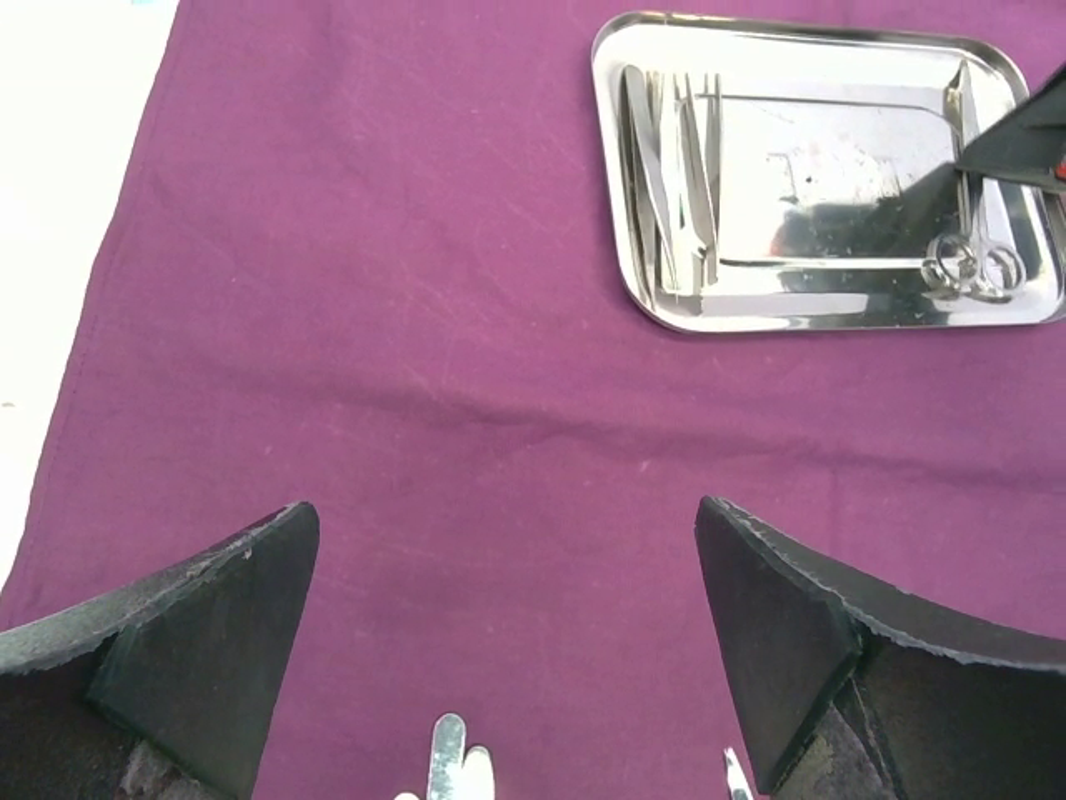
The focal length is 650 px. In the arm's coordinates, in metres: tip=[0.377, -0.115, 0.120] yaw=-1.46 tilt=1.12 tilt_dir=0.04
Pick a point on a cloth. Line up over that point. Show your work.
Cloth: at (360, 312)
Going straight down, the gripper lands at: (475, 542)
Error right in the picture: about -0.048 m
Error up in the picture: about 0.090 m
Picture right, in the arm's axes = (cos(yaw), sin(yaw)) = (cos(-1.46), sin(-1.46)) = (0.111, -0.994)
Picture up, in the arm's axes = (-sin(yaw), cos(yaw)) = (0.994, 0.111)
Move = error right * picture right + error up * picture up = -0.048 * (0.111, -0.994) + 0.090 * (0.994, 0.111) = (0.084, 0.058) m
New position = tip + move = (0.377, -0.115) + (0.084, 0.058) = (0.461, -0.057) m
Length of the move = sqrt(0.084^2 + 0.058^2) = 0.102 m
Lined up before the move (within 0.02 m)? 0.102 >= 0.02, so no
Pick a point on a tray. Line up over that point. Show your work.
Tray: at (816, 140)
Going straight down, the gripper lands at: (475, 542)
Error right in the picture: about 0.164 m
Error up in the picture: about 0.199 m
Picture right, in the arm's axes = (cos(yaw), sin(yaw)) = (cos(-1.46), sin(-1.46)) = (0.111, -0.994)
Picture up, in the arm's axes = (-sin(yaw), cos(yaw)) = (0.994, 0.111)
Move = error right * picture right + error up * picture up = 0.164 * (0.111, -0.994) + 0.199 * (0.994, 0.111) = (0.216, -0.141) m
New position = tip + move = (0.377, -0.115) + (0.216, -0.141) = (0.593, -0.256) m
Length of the move = sqrt(0.216^2 + (-0.141)^2) = 0.258 m
Lined up before the move (within 0.02 m)? 0.258 >= 0.02, so no
